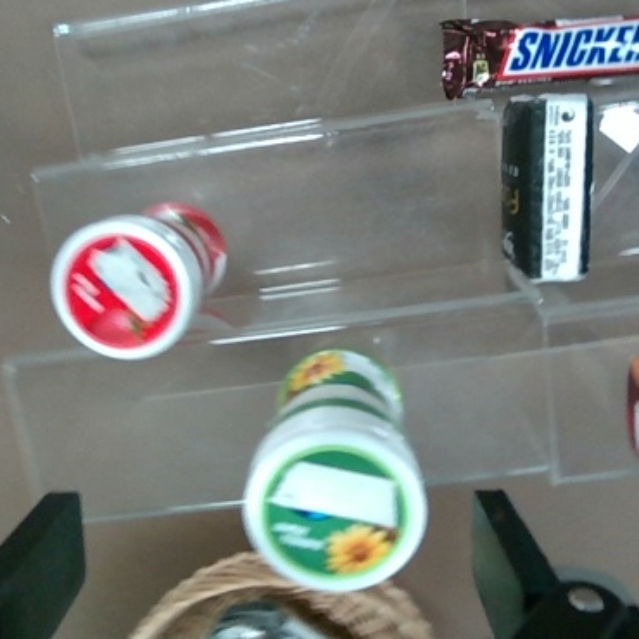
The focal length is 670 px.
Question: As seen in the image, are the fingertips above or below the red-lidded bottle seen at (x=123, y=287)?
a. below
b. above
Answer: a

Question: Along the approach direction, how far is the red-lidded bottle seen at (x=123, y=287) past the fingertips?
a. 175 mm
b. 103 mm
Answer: b

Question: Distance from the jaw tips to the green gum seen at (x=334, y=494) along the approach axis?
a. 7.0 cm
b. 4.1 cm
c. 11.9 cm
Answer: b

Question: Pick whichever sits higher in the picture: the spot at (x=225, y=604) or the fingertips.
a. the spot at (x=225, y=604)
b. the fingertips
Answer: b

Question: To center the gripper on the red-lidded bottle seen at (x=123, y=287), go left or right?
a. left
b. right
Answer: a

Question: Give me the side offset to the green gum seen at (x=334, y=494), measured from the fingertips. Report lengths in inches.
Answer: 0.5 in to the right

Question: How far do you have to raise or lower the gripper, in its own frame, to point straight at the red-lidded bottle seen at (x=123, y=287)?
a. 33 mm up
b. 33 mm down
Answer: a

